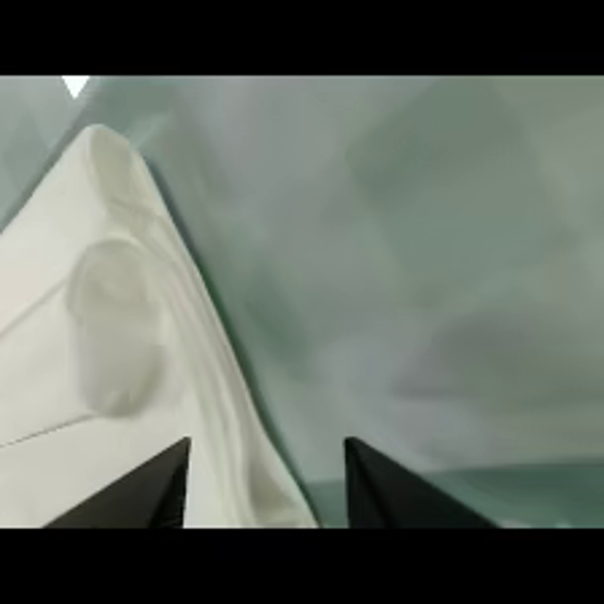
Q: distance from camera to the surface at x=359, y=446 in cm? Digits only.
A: 18.4
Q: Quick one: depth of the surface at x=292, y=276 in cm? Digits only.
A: 18.2
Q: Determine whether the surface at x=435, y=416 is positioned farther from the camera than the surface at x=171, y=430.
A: No
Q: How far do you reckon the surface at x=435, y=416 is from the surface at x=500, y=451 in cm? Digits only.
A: 1.8
